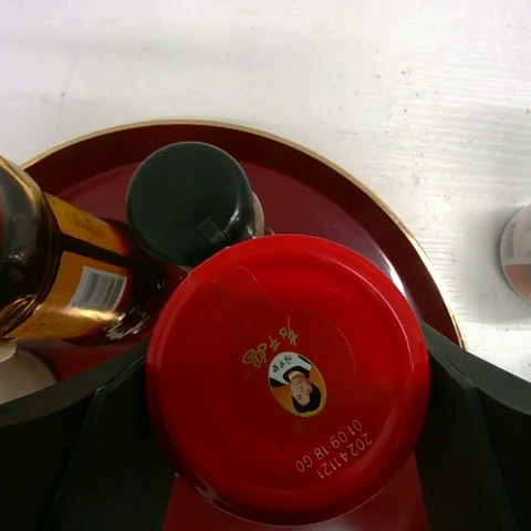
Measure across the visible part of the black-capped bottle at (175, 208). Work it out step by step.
Real size: about 4.0 cm
Edges: (132, 230), (246, 174)
Apparent size = sqrt((246 - 132)^2 + (230 - 174)^2) = 127 px
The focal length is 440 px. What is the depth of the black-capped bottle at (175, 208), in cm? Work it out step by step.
Distance = focal length * real size / apparent size = 440 * 4.0 / 127 = 13.9 cm
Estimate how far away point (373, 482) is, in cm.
9.2
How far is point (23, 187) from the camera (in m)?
0.130
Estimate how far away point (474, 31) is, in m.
0.260
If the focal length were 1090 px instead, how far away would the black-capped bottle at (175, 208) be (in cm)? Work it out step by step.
Distance = focal length * real size / apparent size = 1090 * 4.0 / 127 = 34.3 cm
